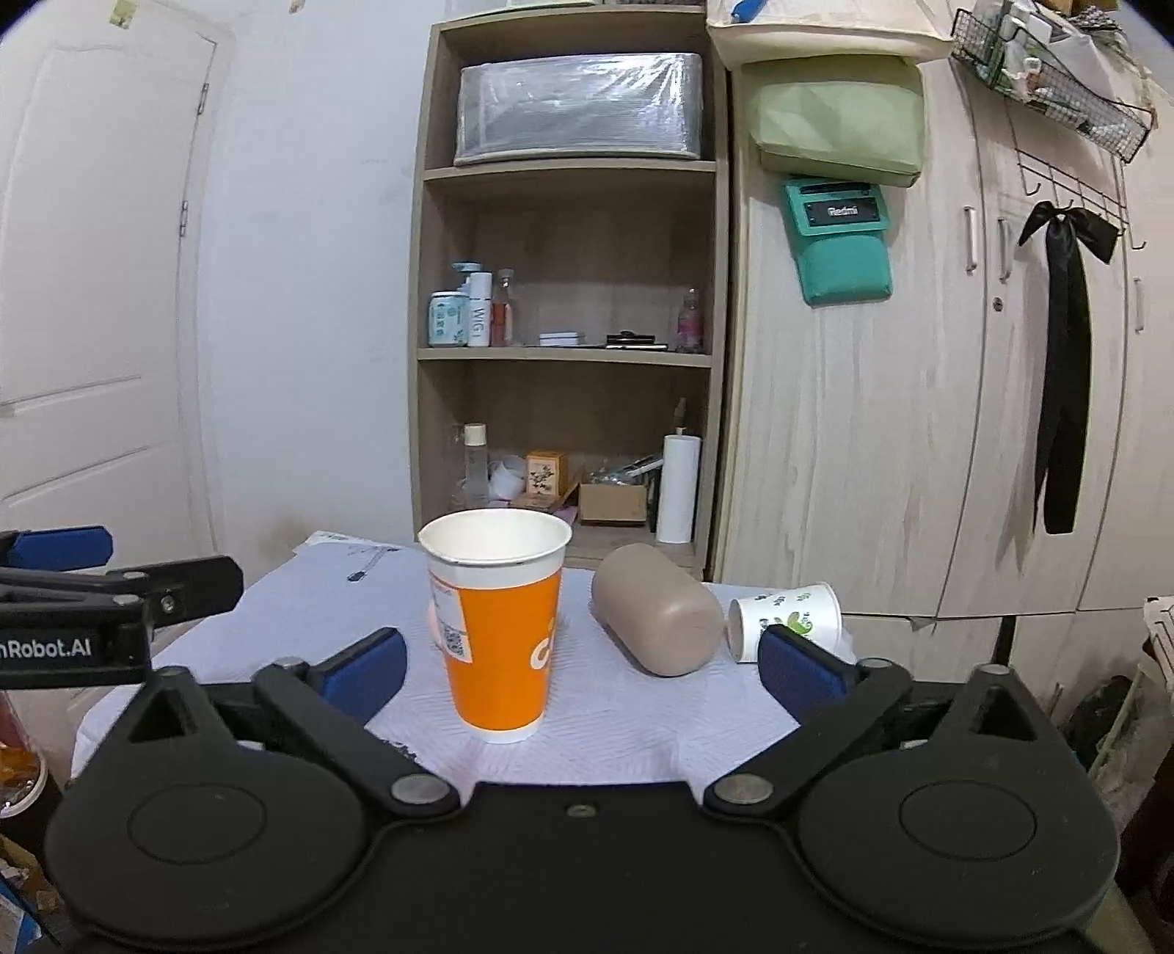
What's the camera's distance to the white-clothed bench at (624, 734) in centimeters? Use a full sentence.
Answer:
The distance between the lens and the white-clothed bench at (624, 734) is 33.0 centimetres.
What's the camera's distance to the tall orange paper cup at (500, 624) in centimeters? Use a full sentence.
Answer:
The distance between the lens and the tall orange paper cup at (500, 624) is 28.3 centimetres.
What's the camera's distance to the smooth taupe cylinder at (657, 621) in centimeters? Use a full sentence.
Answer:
The distance between the lens and the smooth taupe cylinder at (657, 621) is 37.7 centimetres.
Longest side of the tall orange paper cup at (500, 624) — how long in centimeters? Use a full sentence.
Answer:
Based on the photo, the length of the tall orange paper cup at (500, 624) is estimated at 13.7 centimetres.
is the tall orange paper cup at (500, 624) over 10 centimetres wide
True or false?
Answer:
False.
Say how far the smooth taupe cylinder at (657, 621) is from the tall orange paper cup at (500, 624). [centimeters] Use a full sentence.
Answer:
The vector from the smooth taupe cylinder at (657, 621) to the tall orange paper cup at (500, 624) has a length of 13.6 centimetres.
